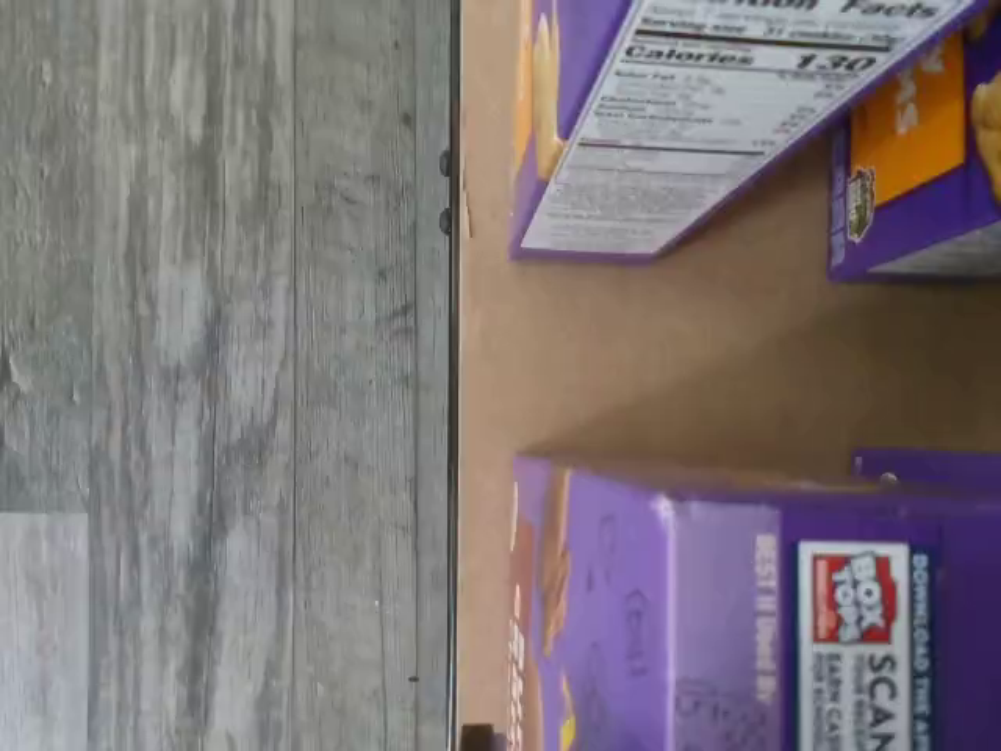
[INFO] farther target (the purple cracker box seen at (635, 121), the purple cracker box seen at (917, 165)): the purple cracker box seen at (917, 165)
